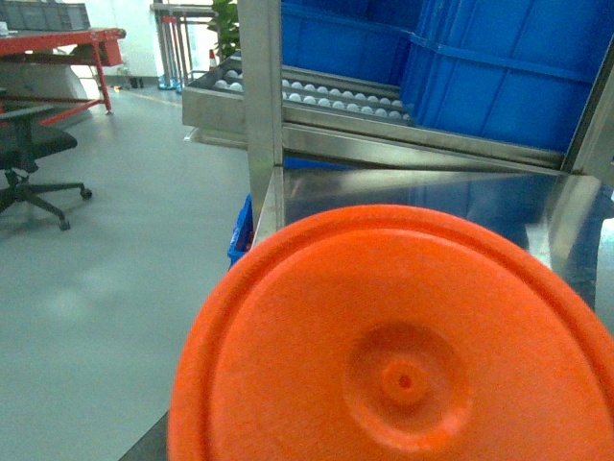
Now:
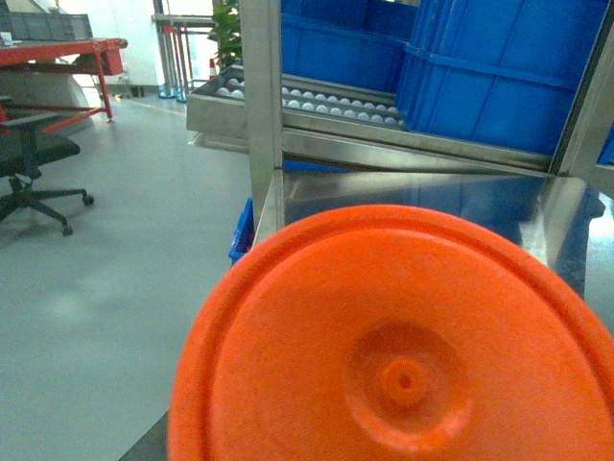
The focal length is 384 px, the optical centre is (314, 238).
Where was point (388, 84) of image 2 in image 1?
[392, 76]
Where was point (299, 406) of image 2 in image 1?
moved
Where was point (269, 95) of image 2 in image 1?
[268, 89]
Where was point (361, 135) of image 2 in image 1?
[364, 131]
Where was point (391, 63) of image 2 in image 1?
[396, 55]
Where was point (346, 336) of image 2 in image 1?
moved
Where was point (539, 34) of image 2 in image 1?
[554, 23]
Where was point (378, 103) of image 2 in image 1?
[382, 96]
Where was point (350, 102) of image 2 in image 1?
[353, 95]
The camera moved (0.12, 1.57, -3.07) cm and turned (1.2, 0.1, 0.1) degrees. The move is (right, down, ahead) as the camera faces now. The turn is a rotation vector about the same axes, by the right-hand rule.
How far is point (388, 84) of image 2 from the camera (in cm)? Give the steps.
Same point in image 1: (392, 76)
Lens distortion: small
Without the rotation = (392, 76) rotated by (-1.2, -0.1, -0.1) degrees = (390, 85)
Disparity in x = 390 − 388 = 2 px, too small to triangulate
Depth ≈ 124.0 cm
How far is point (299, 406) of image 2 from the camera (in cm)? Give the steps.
Same point in image 1: it moved, so can't triangulate
Depth ≈ 7.6 cm
